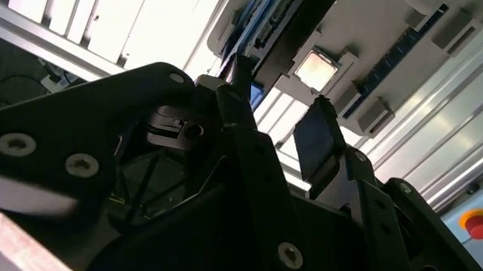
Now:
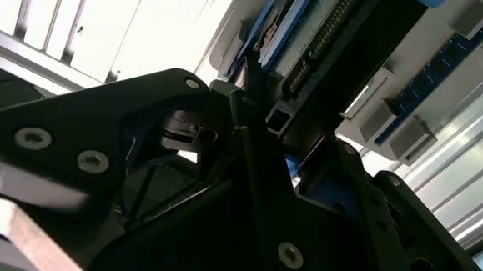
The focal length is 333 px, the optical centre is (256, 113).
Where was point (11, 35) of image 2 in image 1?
[38, 23]
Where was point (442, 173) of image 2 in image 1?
[407, 144]
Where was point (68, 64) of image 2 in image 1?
[86, 48]
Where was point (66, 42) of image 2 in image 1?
[84, 29]
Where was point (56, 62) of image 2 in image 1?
[75, 46]
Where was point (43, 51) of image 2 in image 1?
[65, 36]
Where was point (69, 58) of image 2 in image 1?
[87, 43]
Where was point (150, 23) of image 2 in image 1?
[155, 13]
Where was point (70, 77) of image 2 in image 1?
[87, 58]
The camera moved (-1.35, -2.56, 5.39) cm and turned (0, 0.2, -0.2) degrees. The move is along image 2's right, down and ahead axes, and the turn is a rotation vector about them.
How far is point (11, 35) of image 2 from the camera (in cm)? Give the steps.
In image 1: (38, 23)
Lens distortion: small
Without the rotation = (38, 23) rotated by (0, -0.2, 0.2) degrees = (37, 22)
Shift in x = 37 - 11 = 26 px
Pixels from centre = 37 - 256 = -219 px
Depth = (focal length * move right - pixels from centre * move ahead) / shift = (333 * (-1.35) - (-219) * 5.39) / 26 = (-449.55 - (-1180.41)) / 26 = 730.86 / 26 = 28.1 cm
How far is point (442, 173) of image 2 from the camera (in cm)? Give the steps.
In image 1: (407, 144)
Lens distortion: small
Without the rotation = (407, 144) rotated by (0, -0.2, 0.2) degrees = (405, 144)
Shift in x = 405 - 442 = -37 px
Pixels from centre = 405 - 256 = 149 px
Depth = (focal length * move right - pixels from centre * move ahead) / shift = (333 * (-1.35) - 149 * 5.39) / (-37) = (-449.55 - 803.11) / (-37) = -1252.66 / (-37) = 33.9 cm
